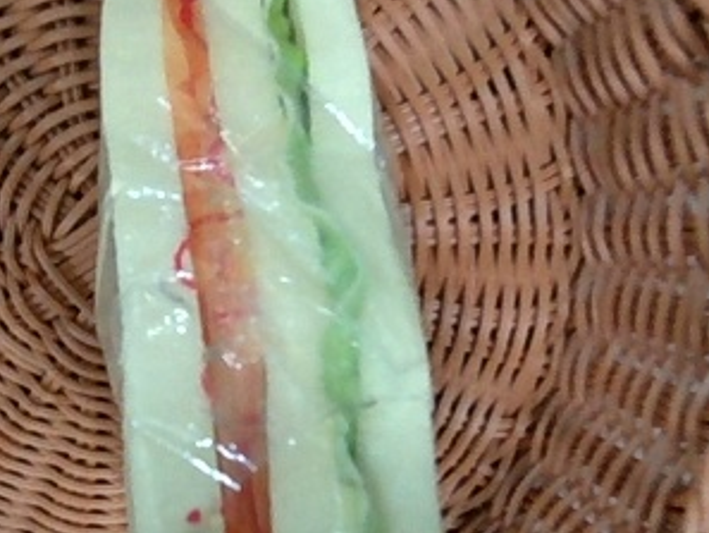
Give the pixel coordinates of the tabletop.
I can't spot any tabletop.
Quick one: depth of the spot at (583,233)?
22.4 cm
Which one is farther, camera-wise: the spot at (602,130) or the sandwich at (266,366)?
the spot at (602,130)
